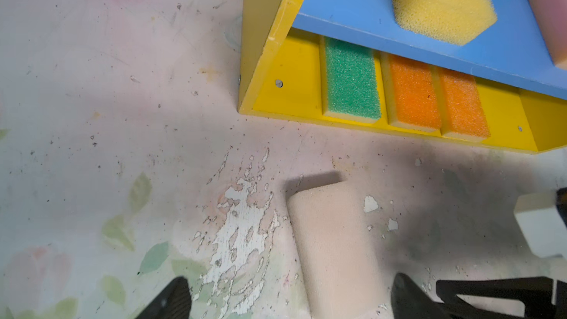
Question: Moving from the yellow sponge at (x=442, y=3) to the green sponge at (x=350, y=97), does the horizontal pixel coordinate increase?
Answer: no

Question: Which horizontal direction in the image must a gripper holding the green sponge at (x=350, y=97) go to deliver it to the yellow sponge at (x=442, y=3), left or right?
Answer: right

